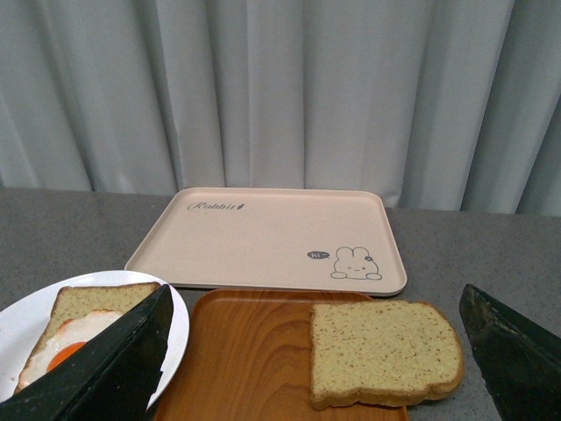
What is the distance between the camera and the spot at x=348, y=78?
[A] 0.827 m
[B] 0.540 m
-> B
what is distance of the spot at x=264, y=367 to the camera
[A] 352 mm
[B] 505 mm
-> A
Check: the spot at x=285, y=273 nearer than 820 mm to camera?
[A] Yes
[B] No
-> A
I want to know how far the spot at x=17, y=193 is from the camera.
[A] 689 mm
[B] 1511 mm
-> A
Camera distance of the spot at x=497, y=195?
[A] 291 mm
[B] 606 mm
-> B
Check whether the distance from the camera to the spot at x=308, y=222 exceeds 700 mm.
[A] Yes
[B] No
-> B
